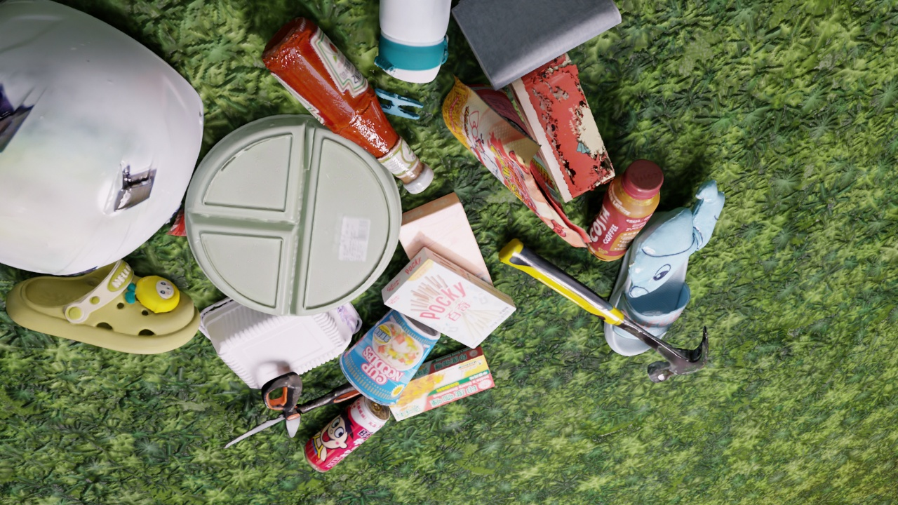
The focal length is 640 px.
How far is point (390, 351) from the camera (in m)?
0.785
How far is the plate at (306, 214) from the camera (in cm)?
68.8
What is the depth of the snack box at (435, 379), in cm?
93.6
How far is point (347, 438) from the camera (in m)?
0.910
